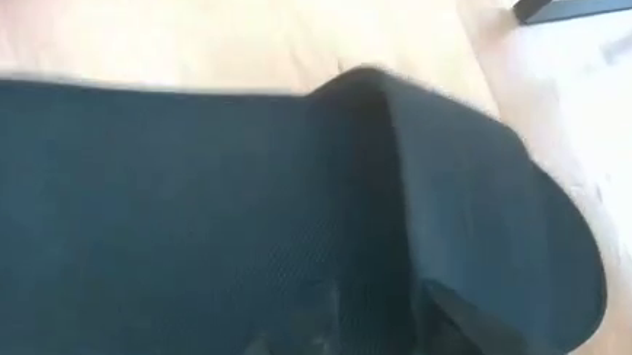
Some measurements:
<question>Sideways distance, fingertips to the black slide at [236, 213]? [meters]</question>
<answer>Left by 0.040m</answer>
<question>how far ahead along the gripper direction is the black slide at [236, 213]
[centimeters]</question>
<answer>3.6cm</answer>
